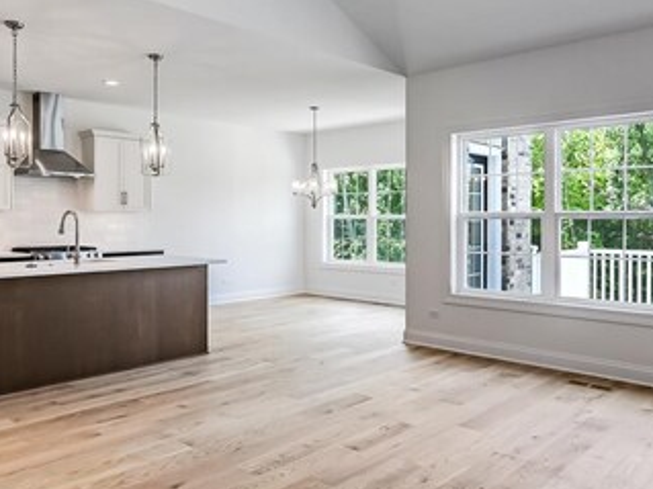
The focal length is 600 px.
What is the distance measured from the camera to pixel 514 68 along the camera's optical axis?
5416 millimetres

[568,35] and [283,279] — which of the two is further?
[283,279]

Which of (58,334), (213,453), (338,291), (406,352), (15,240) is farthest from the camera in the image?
(338,291)

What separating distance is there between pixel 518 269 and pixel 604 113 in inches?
65.6

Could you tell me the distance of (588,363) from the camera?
509 cm

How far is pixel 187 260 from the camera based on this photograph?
5.63 metres

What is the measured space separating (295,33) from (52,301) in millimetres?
2874

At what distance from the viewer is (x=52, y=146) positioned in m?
6.78

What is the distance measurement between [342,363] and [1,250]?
409 centimetres

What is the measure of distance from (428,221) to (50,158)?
14.4ft

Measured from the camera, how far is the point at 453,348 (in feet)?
19.4

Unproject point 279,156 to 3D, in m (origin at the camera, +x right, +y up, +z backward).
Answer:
(-0.80, 1.49, -9.97)

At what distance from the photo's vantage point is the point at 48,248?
700 centimetres

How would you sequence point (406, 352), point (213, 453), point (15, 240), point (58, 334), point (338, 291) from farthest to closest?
point (338, 291) > point (15, 240) > point (406, 352) > point (58, 334) > point (213, 453)

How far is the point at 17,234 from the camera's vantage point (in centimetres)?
688

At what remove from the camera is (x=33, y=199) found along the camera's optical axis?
7006 mm

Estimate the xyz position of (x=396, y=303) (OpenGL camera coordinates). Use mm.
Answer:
(1005, -852, -8859)

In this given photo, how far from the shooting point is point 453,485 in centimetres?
299

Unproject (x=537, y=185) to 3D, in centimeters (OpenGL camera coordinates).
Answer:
(198, 57, -570)

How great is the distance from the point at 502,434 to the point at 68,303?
3.37 meters

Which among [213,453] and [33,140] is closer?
[213,453]

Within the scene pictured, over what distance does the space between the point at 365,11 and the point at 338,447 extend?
3573 millimetres

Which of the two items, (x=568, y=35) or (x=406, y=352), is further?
(x=406, y=352)
